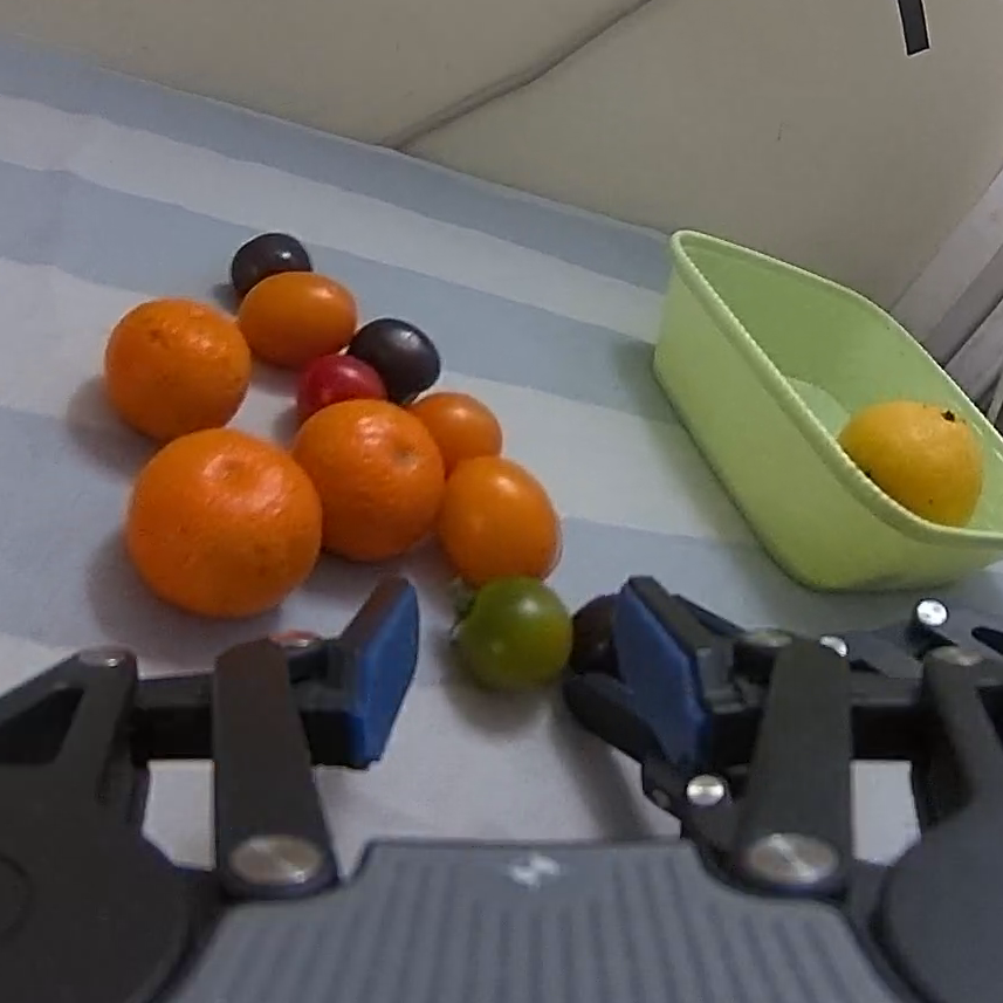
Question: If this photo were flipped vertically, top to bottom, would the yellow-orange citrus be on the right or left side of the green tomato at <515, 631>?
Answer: right

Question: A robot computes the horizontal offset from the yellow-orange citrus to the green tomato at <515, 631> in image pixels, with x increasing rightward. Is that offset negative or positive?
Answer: negative

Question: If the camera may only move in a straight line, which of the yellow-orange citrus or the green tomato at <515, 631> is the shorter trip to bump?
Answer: the green tomato

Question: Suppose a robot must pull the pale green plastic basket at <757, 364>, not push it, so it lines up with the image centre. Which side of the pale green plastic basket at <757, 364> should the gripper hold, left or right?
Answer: left

